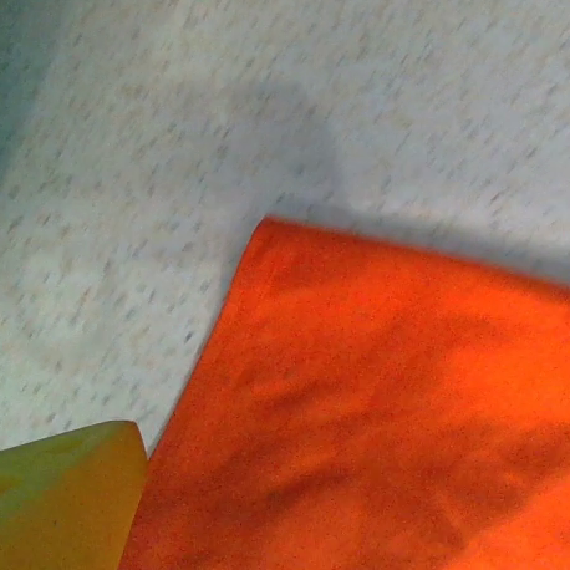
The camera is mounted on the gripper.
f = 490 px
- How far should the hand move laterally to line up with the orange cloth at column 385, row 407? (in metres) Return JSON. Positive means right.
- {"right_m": 0.011}
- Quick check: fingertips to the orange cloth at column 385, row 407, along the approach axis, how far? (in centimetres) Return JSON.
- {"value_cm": 8.6}
